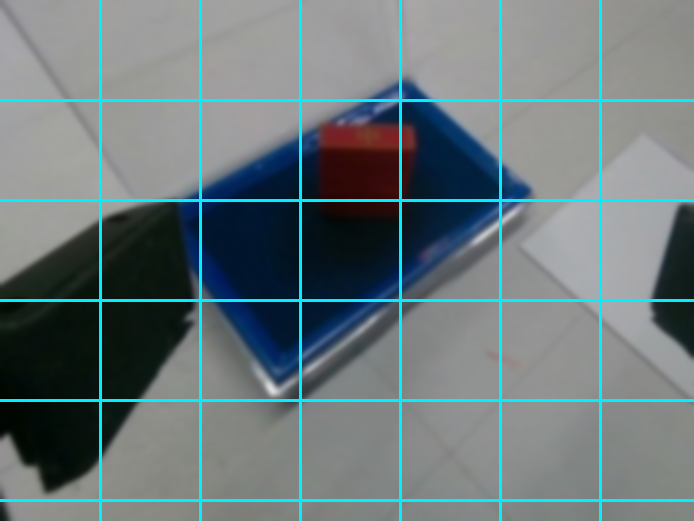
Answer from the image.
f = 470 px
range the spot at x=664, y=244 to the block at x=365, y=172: 0.147 m
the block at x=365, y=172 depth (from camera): 0.167 m
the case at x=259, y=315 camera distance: 0.171 m
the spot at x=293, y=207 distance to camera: 0.194 m
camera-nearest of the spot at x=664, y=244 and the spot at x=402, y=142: The spot at x=402, y=142
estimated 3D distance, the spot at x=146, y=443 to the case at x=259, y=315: 0.056 m
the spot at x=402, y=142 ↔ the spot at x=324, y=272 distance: 0.057 m
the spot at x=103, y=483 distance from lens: 0.159 m
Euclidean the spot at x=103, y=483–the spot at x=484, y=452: 0.128 m
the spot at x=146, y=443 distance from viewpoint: 0.165 m
